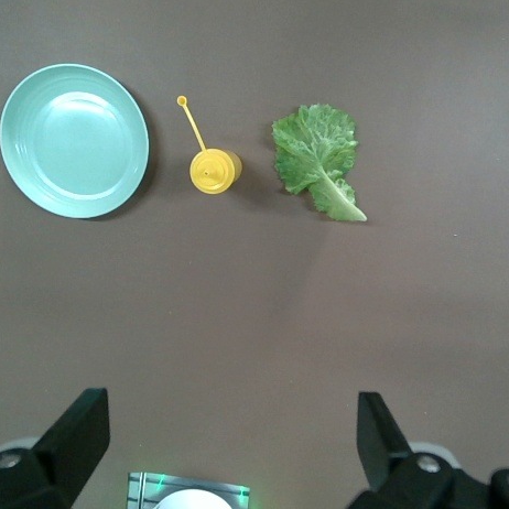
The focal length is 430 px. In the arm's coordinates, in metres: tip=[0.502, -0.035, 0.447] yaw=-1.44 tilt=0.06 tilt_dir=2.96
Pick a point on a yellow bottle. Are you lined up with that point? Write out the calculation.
Yellow bottle: pixel (215, 168)
Where the gripper would land: (259, 235)
Error right in the image ~ -0.040 m
Error up in the image ~ 0.093 m
Image right, in the arm's axes = (cos(yaw), sin(yaw)) = (cos(-1.44), sin(-1.44)) = (0.130, -0.991)
Image up, in the arm's axes = (-sin(yaw), cos(yaw)) = (0.991, 0.130)
Move = error right * image right + error up * image up = -0.040 * (0.130, -0.991) + 0.093 * (0.991, 0.130) = (0.087, 0.052) m
Goal = tip + move = (0.502, -0.035) + (0.087, 0.052) = (0.589, 0.017) m
Length of the move = sqrt(0.087**2 + 0.052**2) = 0.101 m
Lined up (within 0.02 m)? 0.101 >= 0.02, so no
